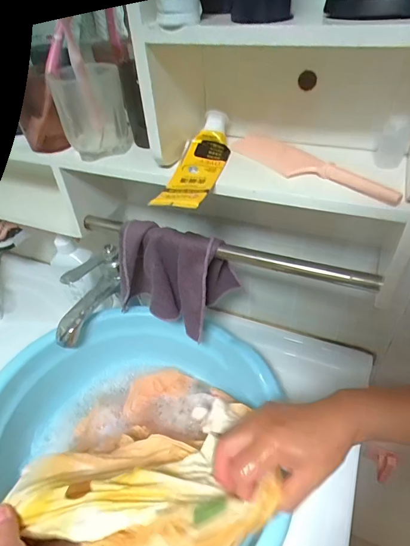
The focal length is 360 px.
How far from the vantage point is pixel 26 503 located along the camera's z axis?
1.077 ft

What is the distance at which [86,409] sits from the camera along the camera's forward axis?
22.62 inches

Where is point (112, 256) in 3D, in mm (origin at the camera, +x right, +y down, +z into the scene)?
(-140, -25, 538)

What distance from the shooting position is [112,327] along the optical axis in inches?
22.25

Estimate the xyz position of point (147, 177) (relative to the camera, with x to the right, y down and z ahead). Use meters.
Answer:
(-0.061, -0.102, 0.378)

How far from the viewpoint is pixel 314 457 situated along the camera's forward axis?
31.4cm

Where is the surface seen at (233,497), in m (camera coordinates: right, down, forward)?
(0.025, 0.198, 0.313)

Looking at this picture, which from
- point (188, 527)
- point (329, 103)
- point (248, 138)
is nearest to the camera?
point (188, 527)

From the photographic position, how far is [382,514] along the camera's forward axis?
3.394 feet

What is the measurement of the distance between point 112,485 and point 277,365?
35.0 centimetres

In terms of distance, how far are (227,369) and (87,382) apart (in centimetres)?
23.2

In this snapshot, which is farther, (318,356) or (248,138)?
(318,356)

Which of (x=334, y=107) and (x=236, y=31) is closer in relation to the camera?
(x=236, y=31)

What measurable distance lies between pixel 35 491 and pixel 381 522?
1.096m

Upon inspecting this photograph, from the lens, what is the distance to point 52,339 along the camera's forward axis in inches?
20.10

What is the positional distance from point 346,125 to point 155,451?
433mm

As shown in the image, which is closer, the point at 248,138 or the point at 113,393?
the point at 248,138

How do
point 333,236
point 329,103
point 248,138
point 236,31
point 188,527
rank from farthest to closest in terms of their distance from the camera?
point 333,236 → point 248,138 → point 329,103 → point 188,527 → point 236,31

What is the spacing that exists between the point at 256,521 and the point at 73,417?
0.366 m

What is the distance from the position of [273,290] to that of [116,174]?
0.303 m

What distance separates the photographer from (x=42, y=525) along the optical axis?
0.314 meters

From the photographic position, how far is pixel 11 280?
0.780 meters

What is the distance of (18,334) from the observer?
2.312 feet
